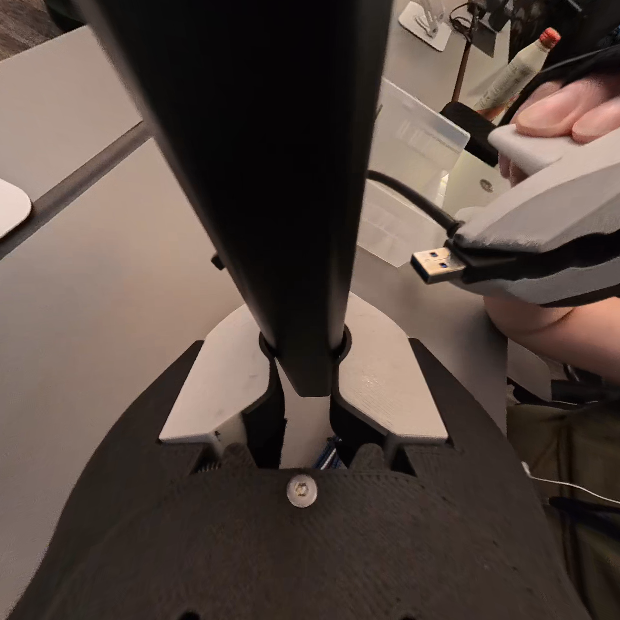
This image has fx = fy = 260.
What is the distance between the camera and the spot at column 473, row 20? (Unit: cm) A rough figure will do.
I'd estimate 97 cm.
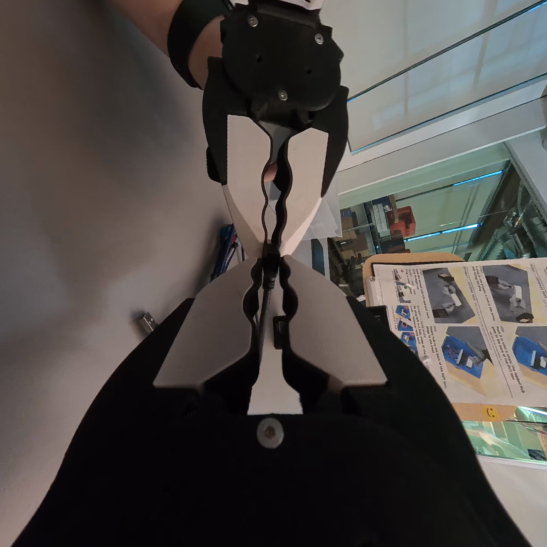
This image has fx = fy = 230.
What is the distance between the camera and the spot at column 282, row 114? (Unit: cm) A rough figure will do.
I'd estimate 15 cm.
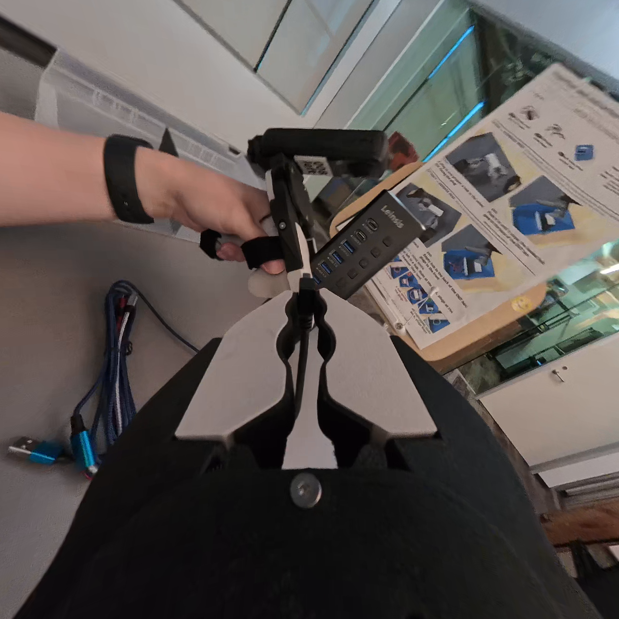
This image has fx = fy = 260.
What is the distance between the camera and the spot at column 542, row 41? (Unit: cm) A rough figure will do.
I'd estimate 208 cm.
